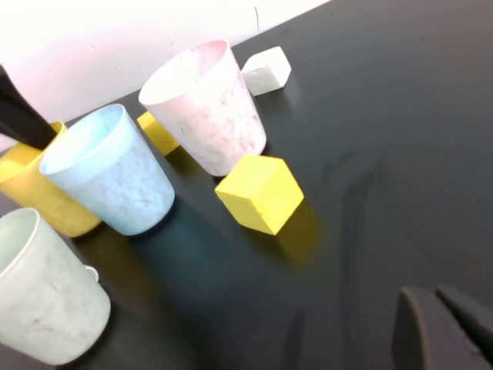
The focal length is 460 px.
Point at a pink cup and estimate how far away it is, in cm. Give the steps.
Pixel: (197, 96)
Opposite edges: (171, 134), (246, 87)
Span in pixels = sqrt((246 - 171)**2 + (134 - 87)**2) = 89 px
Physical span ~ 5.5 cm
Distance from the camera = focal length * physical span / span in pixels = 460 * 5.5 / 89 = 28.4 cm
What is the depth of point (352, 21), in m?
0.381
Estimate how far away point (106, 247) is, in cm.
32.6
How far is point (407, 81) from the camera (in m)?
0.291
